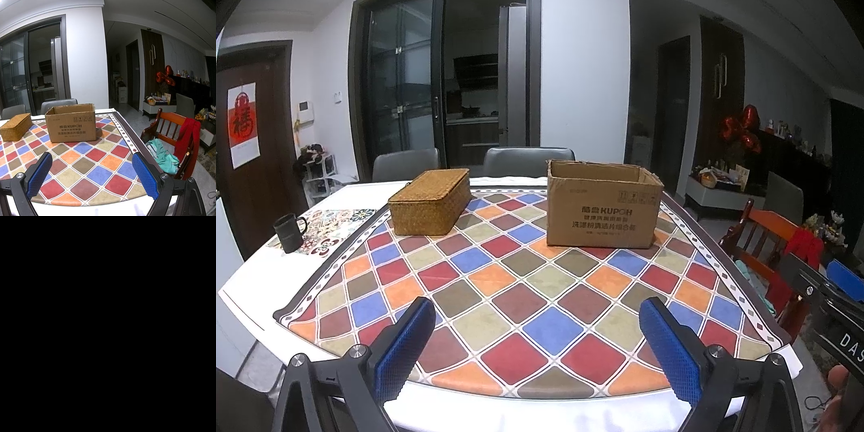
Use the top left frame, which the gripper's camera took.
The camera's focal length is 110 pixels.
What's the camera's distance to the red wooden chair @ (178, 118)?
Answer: 556 millimetres
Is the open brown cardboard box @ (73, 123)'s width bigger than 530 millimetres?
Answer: nope
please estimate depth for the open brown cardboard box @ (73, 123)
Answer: 473 millimetres
